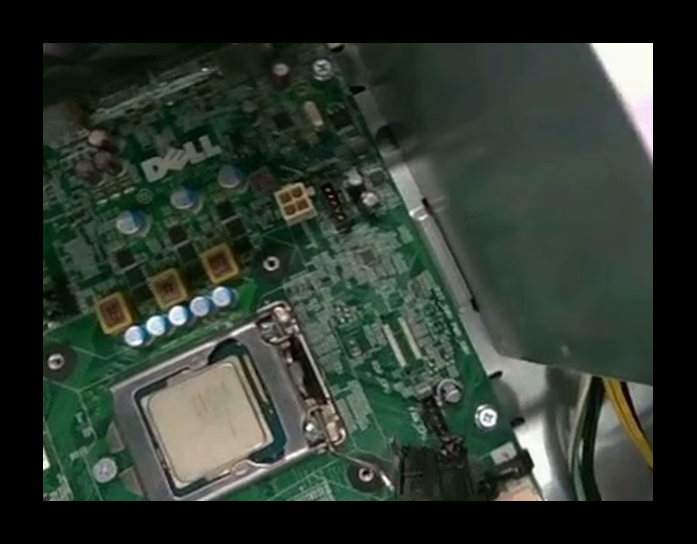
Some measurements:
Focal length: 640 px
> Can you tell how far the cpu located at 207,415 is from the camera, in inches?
About 8.3 in
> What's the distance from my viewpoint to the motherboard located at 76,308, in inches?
About 8.6 in
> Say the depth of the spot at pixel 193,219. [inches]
About 8.7 in
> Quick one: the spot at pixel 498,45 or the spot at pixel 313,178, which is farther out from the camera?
The spot at pixel 313,178
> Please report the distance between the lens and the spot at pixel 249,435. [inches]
About 8.3 in
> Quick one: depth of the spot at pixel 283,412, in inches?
About 8.4 in
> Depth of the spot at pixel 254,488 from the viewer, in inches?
About 8.5 in
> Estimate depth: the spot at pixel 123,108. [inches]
About 8.9 in
